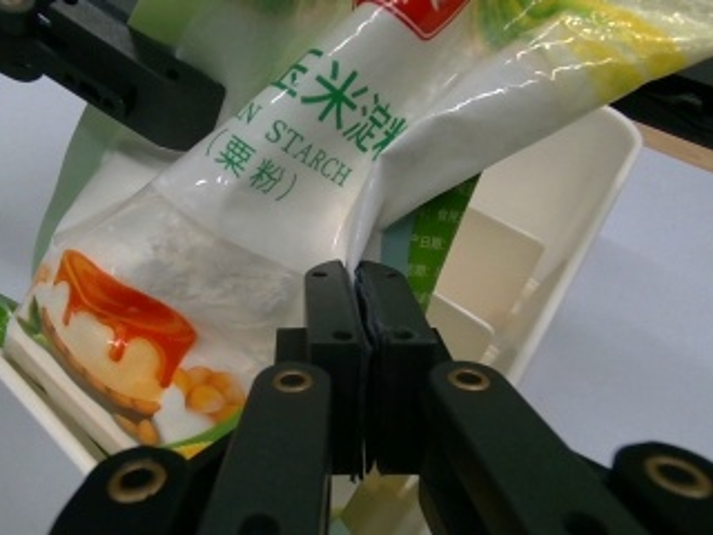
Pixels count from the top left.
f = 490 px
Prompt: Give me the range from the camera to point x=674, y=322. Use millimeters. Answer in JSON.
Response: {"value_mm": 275}

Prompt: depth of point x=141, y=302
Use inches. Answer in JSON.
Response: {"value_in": 4.3}

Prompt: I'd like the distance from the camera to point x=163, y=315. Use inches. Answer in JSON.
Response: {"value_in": 4.4}

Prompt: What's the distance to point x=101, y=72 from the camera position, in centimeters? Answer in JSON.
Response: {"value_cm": 10.4}

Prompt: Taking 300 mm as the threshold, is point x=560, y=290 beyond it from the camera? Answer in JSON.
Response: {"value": false}

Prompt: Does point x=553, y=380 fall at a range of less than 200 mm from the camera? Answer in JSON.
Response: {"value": false}

